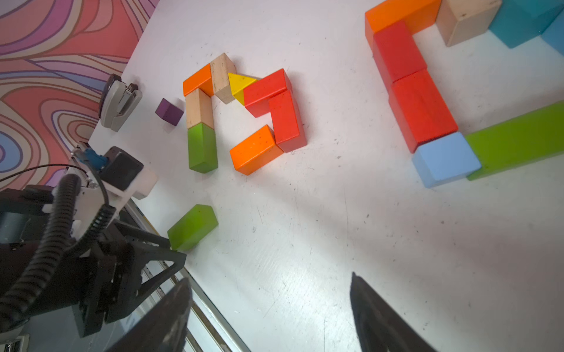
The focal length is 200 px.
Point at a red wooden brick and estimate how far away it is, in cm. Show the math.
Pixel: (426, 121)
Edge pixels: (403, 78), (434, 139)
Size in pixels = sqrt((434 - 403)**2 + (139 - 78)**2) = 68 px
Actual size ~ 6.0 cm
Depth = focal length * actual size / size in pixels = 200 * 6.0 / 68 = 17.6 cm
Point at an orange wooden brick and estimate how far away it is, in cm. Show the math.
Pixel: (257, 150)
Edge pixels: (233, 165), (274, 139)
Size in pixels = sqrt((274 - 233)**2 + (165 - 139)**2) = 49 px
Actual size ~ 6.0 cm
Depth = focal length * actual size / size in pixels = 200 * 6.0 / 49 = 24.5 cm
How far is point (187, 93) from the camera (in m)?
0.321
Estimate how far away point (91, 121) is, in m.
0.525
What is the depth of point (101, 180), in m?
0.180
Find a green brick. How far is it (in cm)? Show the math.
Pixel: (196, 224)
Edge pixels: (182, 217), (201, 238)
Size in pixels = sqrt((201 - 182)**2 + (238 - 217)**2) = 28 px
Actual size ~ 3.8 cm
Depth = focal length * actual size / size in pixels = 200 * 3.8 / 28 = 27.1 cm
